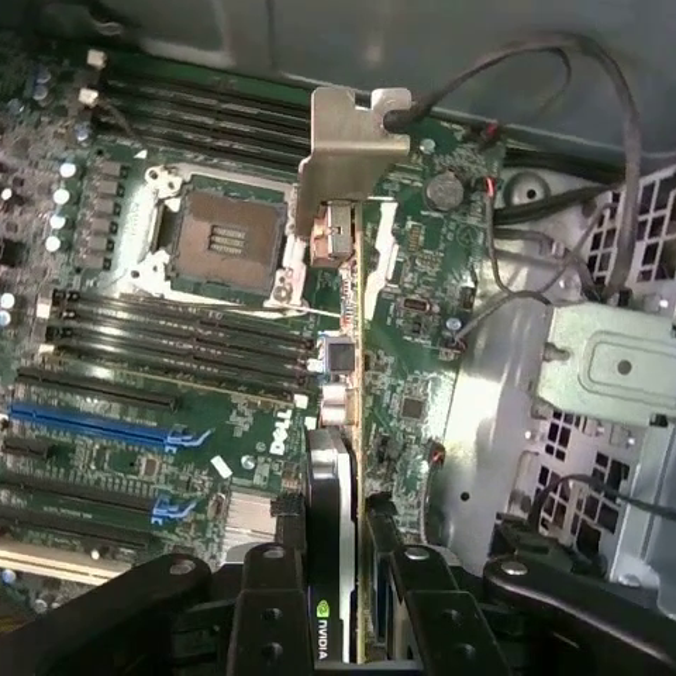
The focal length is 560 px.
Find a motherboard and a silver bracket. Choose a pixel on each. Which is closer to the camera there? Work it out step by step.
Motherboard: pixel (154, 341), depth ≈ 31.2 cm
Silver bracket: pixel (617, 365), depth ≈ 23.8 cm
Depths: 23.8 < 31.2
Closer to the camera: silver bracket
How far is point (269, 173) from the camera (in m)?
0.310
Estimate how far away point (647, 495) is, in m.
0.245
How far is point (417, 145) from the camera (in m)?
0.311
